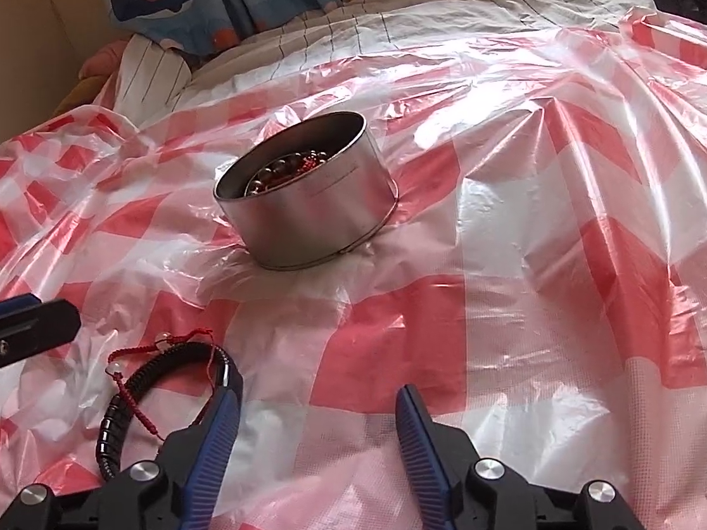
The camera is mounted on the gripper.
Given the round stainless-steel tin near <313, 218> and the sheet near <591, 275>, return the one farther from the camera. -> round stainless-steel tin
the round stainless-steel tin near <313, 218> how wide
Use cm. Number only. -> 8.6
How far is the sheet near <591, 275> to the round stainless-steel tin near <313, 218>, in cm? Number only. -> 12.9
